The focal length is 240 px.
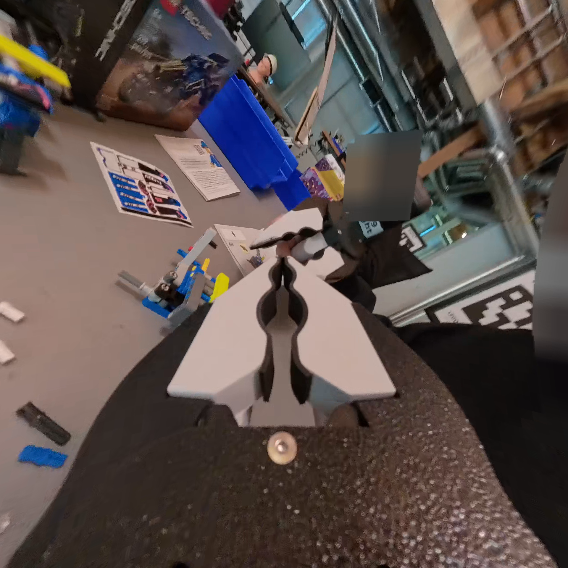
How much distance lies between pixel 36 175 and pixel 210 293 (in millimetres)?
139

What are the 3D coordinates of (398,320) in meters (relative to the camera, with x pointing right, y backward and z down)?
(1.909, -3.969, 0.604)

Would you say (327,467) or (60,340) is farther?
(60,340)

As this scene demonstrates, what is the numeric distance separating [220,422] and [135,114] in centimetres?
36.1

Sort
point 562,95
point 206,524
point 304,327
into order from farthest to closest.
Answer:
point 562,95 > point 304,327 > point 206,524

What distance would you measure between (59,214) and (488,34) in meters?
4.84

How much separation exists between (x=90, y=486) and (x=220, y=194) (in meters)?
0.38

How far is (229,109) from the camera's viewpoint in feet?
1.52

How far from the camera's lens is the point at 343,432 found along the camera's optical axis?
2.07 inches

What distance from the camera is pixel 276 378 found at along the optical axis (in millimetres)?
259

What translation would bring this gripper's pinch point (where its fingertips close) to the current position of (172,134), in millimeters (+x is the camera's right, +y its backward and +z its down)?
(-167, -204, -210)

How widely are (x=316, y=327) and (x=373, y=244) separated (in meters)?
1.08

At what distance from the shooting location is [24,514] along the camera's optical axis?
91 millimetres

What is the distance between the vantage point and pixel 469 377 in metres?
0.30

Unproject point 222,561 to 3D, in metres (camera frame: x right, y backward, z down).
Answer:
(-0.009, -0.037, 0.043)

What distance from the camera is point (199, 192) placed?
33.4 centimetres

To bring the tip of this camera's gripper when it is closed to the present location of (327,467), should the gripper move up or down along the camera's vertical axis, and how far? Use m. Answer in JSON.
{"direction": "down", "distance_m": 0.051}

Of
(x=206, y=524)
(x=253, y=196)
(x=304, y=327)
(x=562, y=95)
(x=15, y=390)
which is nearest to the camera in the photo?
(x=206, y=524)

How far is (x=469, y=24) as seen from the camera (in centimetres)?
254.2

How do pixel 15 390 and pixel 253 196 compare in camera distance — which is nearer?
pixel 15 390

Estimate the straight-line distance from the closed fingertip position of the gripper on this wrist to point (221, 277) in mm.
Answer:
66

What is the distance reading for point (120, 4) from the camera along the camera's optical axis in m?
0.18

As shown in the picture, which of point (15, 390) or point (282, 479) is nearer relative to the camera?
point (282, 479)

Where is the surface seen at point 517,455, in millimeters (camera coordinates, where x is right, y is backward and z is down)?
(222, -227, 163)

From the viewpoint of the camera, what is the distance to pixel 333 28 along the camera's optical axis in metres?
0.94

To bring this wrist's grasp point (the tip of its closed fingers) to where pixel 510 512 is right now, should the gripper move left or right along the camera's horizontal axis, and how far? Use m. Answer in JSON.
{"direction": "right", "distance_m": 0.041}

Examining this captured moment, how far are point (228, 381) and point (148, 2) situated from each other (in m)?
0.29
